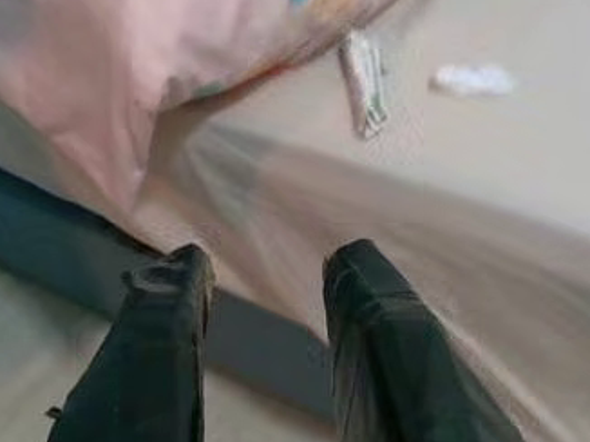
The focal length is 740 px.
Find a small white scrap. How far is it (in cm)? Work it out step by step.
Location: (484, 80)
Opposite edges: (431, 82), (512, 79)
Apparent span = √((512 - 431)² + (82 - 79)²) = 81 px
Physical span ≈ 7.3 cm
Depth = focal length × physical span / apparent span = 740 × 7.3 / 81 = 66.7 cm
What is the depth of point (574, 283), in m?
0.556
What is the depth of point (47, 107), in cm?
68.1
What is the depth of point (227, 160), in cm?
67.6
